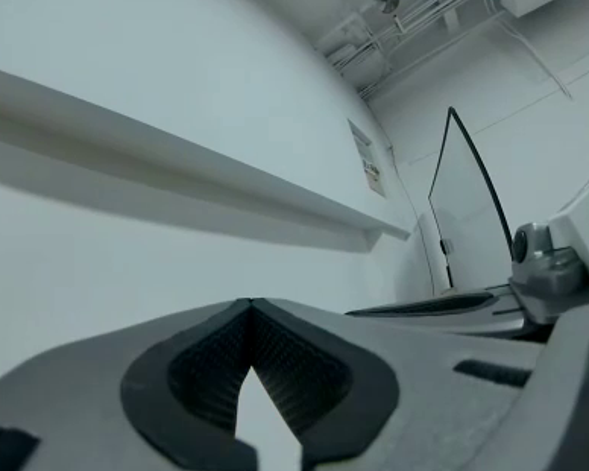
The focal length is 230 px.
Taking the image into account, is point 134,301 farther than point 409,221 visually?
No

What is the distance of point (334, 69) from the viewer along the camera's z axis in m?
1.888

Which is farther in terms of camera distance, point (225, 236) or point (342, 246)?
point (342, 246)

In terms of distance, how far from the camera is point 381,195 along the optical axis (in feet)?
5.642

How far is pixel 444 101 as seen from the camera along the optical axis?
1.931 metres

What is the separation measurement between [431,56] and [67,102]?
10.083ft

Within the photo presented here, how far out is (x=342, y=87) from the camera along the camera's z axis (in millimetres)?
1806

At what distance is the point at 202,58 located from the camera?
54.0cm

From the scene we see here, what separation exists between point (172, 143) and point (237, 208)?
33.3 centimetres

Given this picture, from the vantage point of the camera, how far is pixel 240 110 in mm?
625

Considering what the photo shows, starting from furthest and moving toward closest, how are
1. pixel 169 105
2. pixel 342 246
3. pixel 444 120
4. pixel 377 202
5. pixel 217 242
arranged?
pixel 444 120
pixel 377 202
pixel 342 246
pixel 217 242
pixel 169 105

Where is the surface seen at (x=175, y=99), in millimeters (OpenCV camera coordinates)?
(-280, -324, 437)

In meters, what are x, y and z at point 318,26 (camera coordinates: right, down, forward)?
(0.295, -1.784, 1.518)

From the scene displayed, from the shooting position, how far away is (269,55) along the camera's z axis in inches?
35.40

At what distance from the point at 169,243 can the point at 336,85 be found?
181.9 centimetres

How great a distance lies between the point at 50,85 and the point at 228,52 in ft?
2.112

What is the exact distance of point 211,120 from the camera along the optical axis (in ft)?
1.705

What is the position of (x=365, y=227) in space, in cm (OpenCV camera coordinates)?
(45.8, -4.7, 150.9)

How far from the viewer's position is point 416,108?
2.102m

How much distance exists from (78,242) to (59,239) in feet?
0.129

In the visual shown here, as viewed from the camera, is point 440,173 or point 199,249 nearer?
point 199,249

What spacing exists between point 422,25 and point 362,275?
247.3 cm

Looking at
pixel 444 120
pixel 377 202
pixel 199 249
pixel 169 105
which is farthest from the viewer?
pixel 444 120
